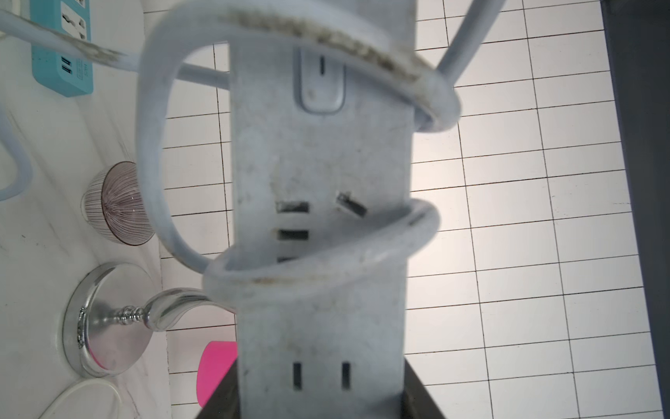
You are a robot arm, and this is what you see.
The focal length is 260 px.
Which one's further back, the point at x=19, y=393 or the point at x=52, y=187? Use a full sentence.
As for the point at x=19, y=393 and the point at x=52, y=187, the farther away is the point at x=52, y=187.

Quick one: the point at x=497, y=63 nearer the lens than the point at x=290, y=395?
nope

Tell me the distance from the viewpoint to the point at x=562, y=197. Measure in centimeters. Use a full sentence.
The image puts the point at x=562, y=197 at a depth of 52.9 cm.

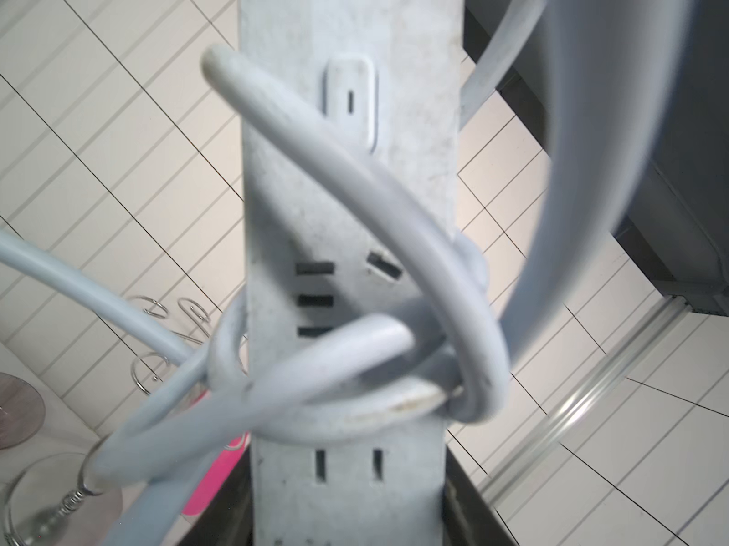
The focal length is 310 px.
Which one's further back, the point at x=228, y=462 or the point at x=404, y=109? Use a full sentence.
As for the point at x=228, y=462 and the point at x=404, y=109, the farther away is the point at x=228, y=462.

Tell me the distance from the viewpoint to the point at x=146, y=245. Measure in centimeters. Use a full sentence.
The image puts the point at x=146, y=245 at a depth of 51.5 cm.

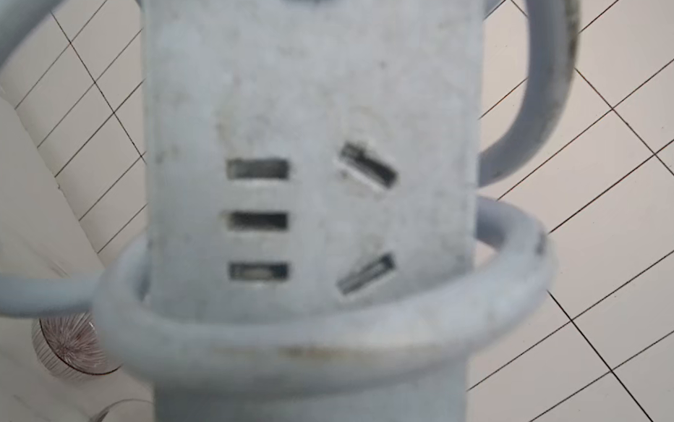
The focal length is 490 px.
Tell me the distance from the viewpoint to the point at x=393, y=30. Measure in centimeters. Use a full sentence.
The image puts the point at x=393, y=30 at a depth of 6.5 cm.

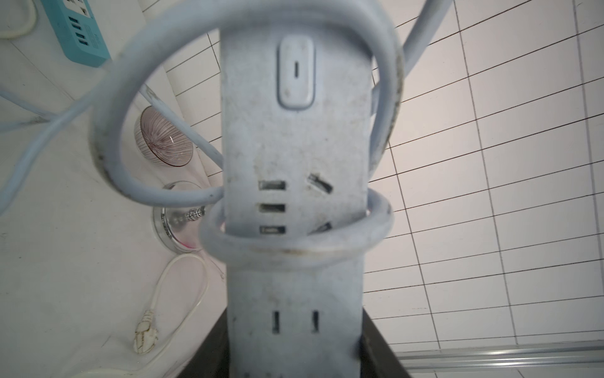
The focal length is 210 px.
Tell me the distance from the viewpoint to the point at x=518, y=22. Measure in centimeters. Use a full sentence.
The image puts the point at x=518, y=22 at a depth of 36.2 cm.

